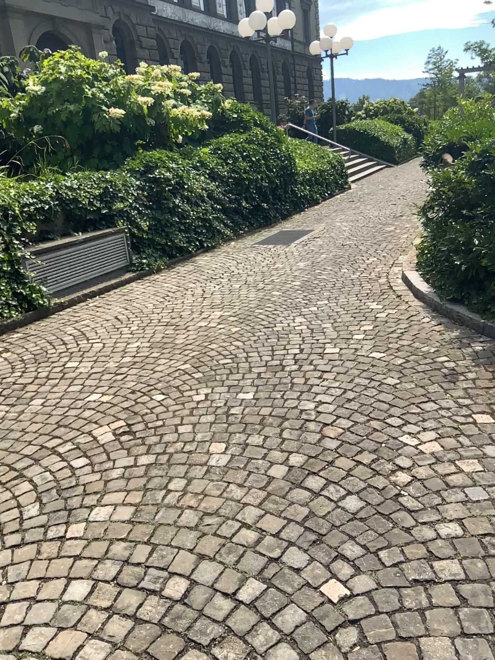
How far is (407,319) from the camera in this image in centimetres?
433

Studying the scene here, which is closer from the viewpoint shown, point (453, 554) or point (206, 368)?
point (453, 554)

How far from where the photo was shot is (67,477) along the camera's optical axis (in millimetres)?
2635

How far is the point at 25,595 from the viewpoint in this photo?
6.44 feet

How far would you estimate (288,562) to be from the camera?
197cm

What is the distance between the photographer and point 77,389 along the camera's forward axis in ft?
12.0

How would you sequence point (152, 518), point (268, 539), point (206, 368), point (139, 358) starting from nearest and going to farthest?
point (268, 539), point (152, 518), point (206, 368), point (139, 358)

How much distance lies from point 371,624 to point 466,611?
30 cm

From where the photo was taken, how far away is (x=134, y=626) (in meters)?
1.78

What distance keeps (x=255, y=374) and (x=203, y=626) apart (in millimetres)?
1967

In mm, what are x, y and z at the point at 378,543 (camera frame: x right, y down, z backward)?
(484, 808, -2008)

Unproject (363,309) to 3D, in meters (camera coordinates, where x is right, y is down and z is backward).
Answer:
(1.00, -0.11, -4.67)

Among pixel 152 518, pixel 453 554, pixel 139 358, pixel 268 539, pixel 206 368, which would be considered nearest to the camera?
pixel 453 554

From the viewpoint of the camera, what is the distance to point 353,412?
2.98 metres

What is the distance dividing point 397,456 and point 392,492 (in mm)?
278

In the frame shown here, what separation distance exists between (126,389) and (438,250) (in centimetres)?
280

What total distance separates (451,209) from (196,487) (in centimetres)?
341

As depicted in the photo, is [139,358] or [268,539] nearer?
[268,539]

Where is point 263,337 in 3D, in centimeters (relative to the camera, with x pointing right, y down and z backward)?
(13, 12, -428)

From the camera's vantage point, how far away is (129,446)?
9.40 feet

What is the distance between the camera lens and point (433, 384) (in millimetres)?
3217

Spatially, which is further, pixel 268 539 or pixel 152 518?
pixel 152 518

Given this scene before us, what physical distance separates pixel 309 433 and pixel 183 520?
847mm
